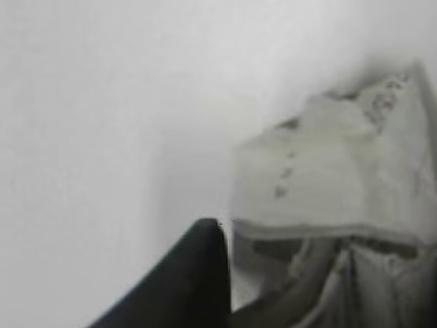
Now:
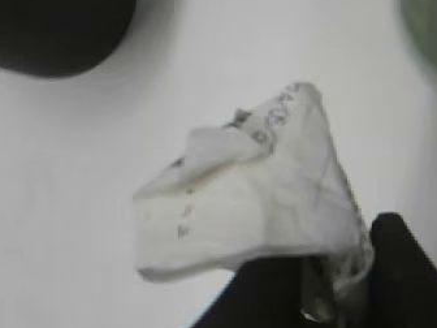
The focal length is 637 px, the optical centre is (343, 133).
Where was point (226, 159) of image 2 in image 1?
moved
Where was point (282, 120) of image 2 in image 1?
moved
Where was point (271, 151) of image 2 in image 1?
moved
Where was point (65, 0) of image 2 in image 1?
out of view
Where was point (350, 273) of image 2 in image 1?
moved
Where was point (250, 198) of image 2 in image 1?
moved
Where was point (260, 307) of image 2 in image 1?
on the gripper
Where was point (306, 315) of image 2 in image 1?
on the gripper
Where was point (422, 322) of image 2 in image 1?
on the gripper
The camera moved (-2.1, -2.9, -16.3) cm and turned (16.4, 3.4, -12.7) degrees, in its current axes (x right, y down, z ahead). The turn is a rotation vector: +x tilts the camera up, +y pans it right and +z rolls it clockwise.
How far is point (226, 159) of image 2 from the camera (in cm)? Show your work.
Same point in image 1: it moved, so can't triangulate
Depth by eye ≈ 11.1 cm
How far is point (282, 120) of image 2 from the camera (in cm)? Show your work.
Same point in image 1: it moved, so can't triangulate
Depth by eye ≈ 11.0 cm
